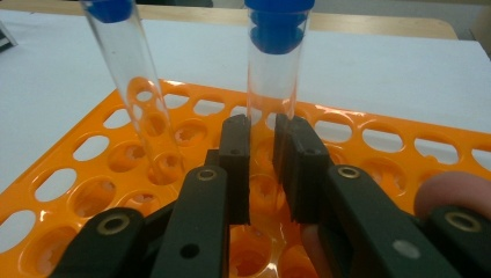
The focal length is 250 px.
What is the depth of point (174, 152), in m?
0.104
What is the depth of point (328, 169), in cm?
7.3
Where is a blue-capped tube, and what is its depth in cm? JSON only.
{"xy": [111, 14], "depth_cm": 7.0}
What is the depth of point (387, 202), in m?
0.061
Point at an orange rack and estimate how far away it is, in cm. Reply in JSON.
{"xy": [107, 181], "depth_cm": 11.1}
